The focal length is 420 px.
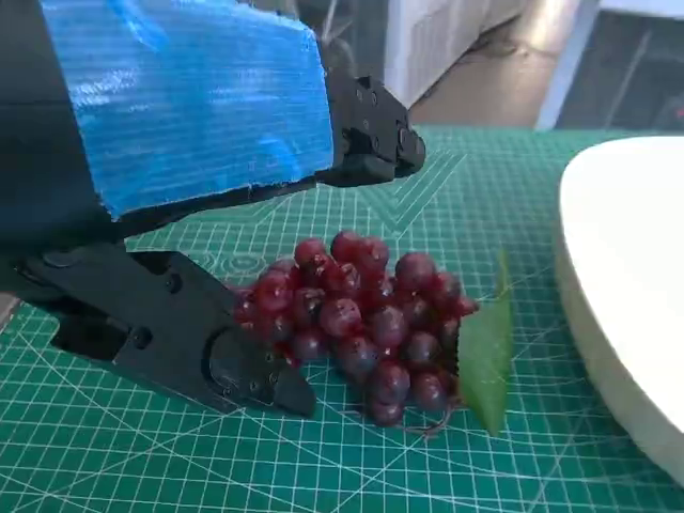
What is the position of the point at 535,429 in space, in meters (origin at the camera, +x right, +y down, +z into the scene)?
(0.093, 0.081, 0.198)

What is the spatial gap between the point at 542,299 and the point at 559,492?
4.36 inches

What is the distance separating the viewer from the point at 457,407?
205mm

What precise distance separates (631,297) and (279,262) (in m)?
0.216

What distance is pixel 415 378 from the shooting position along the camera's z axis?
204mm

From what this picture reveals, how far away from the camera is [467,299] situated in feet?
0.730

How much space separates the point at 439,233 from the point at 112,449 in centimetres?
23.1

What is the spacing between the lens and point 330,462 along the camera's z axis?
18.8 centimetres

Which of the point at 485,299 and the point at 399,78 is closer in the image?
the point at 485,299

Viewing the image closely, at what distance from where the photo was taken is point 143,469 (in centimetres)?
18.6

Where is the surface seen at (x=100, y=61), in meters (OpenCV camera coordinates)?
(-0.030, -0.025, 0.052)

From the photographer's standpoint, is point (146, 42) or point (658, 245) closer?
point (146, 42)

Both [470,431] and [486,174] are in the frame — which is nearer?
[470,431]

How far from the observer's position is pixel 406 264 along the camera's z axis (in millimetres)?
227

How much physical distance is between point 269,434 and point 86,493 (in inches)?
3.17

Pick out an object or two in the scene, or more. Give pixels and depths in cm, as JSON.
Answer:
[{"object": "leaf", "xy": [486, 353], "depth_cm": 18.2}]

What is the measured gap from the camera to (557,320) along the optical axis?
24.3cm

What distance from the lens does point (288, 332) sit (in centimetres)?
21.4
